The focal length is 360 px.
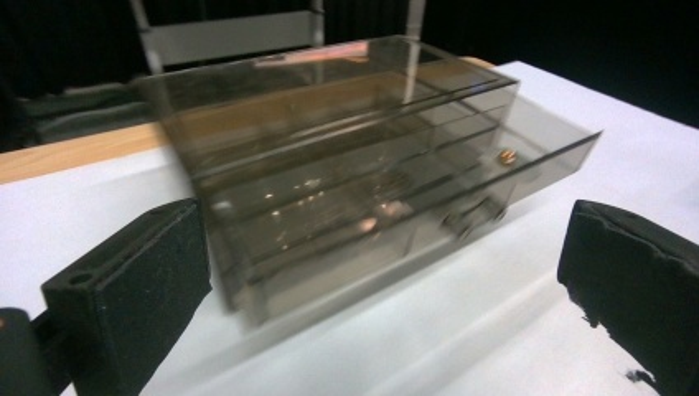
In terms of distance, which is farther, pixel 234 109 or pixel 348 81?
pixel 348 81

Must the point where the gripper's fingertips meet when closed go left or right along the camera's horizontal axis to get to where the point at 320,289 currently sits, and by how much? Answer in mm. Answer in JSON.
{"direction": "left", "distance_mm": 21}

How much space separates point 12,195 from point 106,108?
1.69m

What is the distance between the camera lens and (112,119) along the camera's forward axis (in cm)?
167.7

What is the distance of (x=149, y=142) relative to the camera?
0.39m

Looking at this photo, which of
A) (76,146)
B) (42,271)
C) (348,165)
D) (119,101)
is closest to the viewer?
(348,165)

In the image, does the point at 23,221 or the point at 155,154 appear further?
the point at 155,154

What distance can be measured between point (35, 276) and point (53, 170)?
0.496ft

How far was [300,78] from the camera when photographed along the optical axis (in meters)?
0.28

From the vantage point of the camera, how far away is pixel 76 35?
4.868ft

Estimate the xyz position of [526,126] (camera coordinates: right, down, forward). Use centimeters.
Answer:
(12.7, -5.2, 25.6)

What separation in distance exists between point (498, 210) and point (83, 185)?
332mm

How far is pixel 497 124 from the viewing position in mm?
271

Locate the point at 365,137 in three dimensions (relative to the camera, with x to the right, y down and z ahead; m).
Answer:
(0.009, -0.036, 0.212)

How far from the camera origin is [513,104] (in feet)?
0.85

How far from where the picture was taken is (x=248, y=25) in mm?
1556

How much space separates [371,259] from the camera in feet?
0.50

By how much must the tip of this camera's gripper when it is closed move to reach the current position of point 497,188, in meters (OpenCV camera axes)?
(0.064, -0.012, 0.066)

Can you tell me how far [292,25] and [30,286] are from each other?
164.1cm

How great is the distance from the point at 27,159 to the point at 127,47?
1.51m

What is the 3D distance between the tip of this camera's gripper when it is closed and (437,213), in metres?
0.06

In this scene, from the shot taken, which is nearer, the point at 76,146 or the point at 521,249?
the point at 521,249

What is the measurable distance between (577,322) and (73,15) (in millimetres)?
1931

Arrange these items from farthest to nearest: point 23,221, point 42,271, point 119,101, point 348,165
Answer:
1. point 119,101
2. point 23,221
3. point 42,271
4. point 348,165

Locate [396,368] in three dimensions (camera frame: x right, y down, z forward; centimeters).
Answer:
(2.6, 9.6, 20.2)

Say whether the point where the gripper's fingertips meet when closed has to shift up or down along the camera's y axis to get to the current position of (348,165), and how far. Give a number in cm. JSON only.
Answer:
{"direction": "up", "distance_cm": 2.7}

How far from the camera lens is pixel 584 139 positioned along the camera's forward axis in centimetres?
21.4
